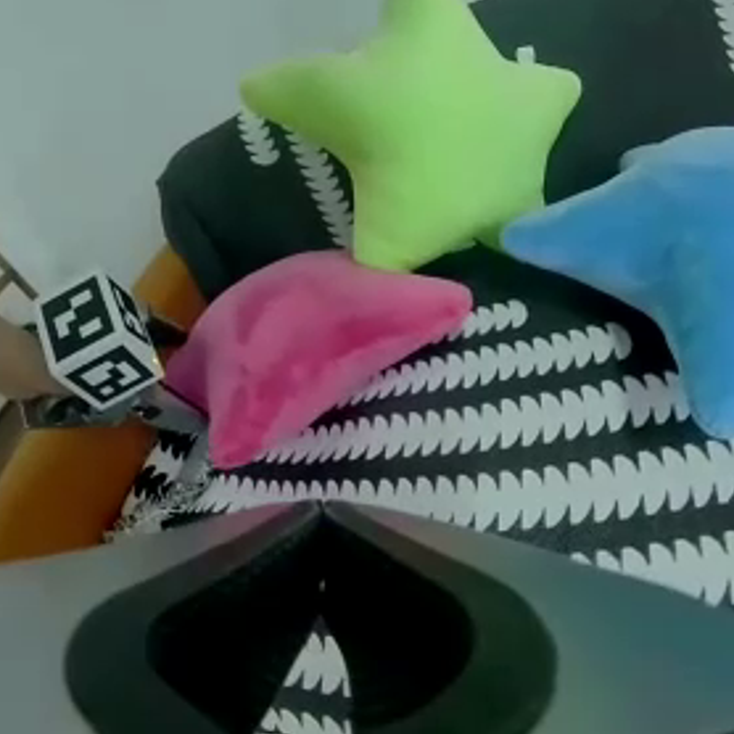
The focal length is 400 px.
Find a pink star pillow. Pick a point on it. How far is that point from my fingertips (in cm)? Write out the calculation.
Where the fingertips would meet: at (307, 498), depth ≈ 10.7 cm
Pink star pillow: at (315, 323), depth ≈ 37.0 cm
Forward = object depth - fingertip depth = 37.0 - 10.7 = 26.3 cm
Right of the fingertips ≈ -0.9 cm
Down from the fingertips ≈ -4.2 cm
Distance = sqrt(forward^2 + right^2 + down^2) = sqrt(26.3^2 + (-0.9)^2 + (-4.2)^2) = 26.6 cm
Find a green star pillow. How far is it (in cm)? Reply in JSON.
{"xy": [444, 133], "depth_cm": 32.1}
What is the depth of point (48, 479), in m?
0.357
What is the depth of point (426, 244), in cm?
38.3
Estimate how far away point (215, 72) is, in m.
0.545
